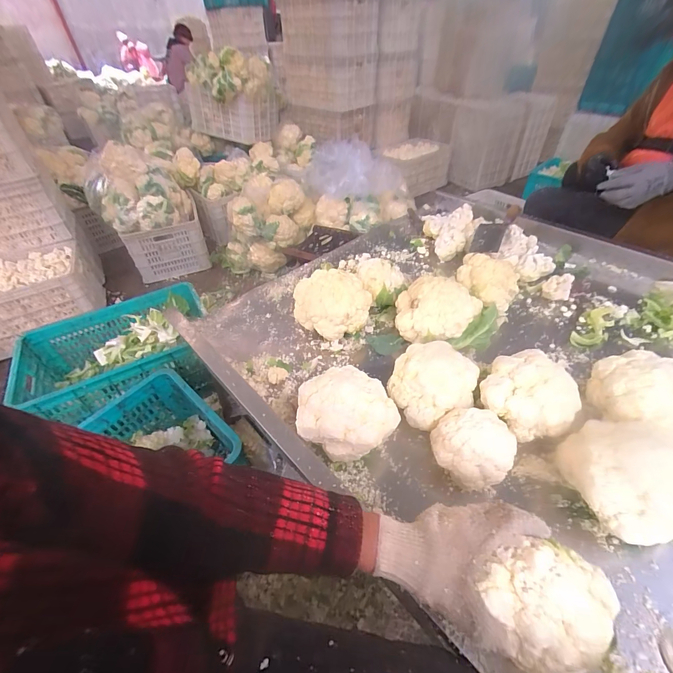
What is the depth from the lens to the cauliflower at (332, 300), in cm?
79.2
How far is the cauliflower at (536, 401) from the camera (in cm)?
57.7
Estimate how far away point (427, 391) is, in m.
0.541
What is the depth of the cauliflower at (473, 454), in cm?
53.4
